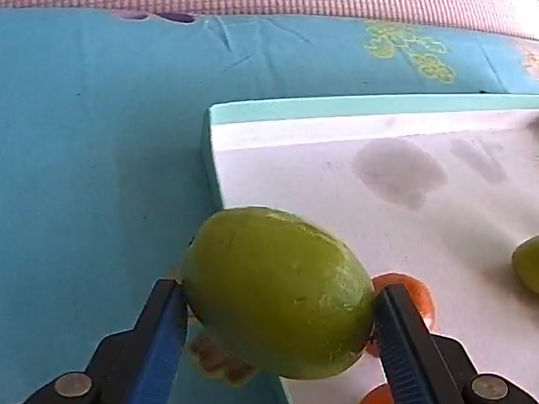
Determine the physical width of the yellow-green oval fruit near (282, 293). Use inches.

1.9 inches

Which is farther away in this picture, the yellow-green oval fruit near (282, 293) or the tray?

The tray

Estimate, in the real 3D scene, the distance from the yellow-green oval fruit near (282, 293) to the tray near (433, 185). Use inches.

7.8 inches

